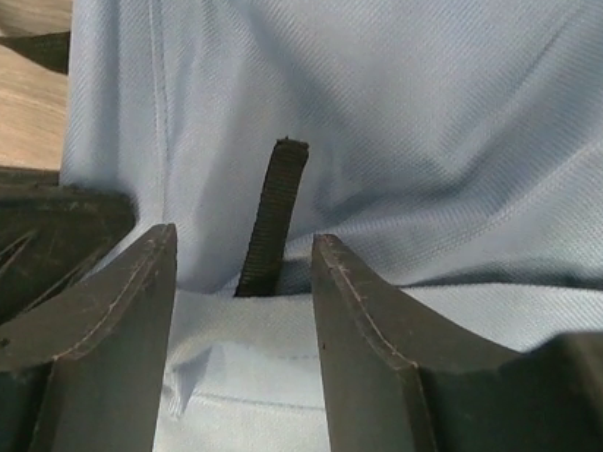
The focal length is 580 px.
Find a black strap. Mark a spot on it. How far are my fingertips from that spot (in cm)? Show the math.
Where the fingertips would meet: at (241, 242), depth ≈ 14.9 cm
Black strap: at (261, 269), depth ≈ 16.0 cm
Ahead = object depth - fingertip depth = 16.0 - 14.9 = 1.1 cm
Right of the fingertips ≈ 0.5 cm
Down from the fingertips ≈ 0.9 cm
Total distance = sqrt(ahead^2 + right^2 + down^2) = sqrt(1.1^2 + 0.5^2 + 0.9^2) = 1.5 cm
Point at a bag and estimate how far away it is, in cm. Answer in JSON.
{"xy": [470, 9], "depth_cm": 13.6}
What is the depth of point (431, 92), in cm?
14.1
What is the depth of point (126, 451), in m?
0.092
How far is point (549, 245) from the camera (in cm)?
13.7
